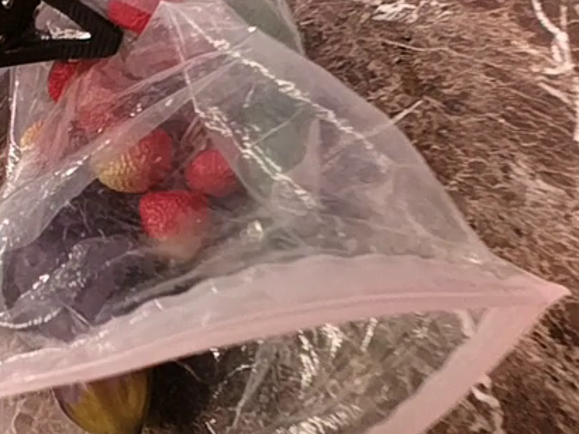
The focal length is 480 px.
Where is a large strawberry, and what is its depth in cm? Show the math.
Location: (142, 168)
Opposite edges: (128, 148), (150, 186)
Apparent span = √((150 − 128)² + (186 − 148)²) = 44 px
Real span ≈ 2.0 cm
Distance from the camera = focal length × real span / apparent span = 480 × 2.0 / 44 = 21.8 cm
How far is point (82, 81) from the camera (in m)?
0.225
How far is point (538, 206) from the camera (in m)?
0.188
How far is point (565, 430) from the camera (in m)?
0.145
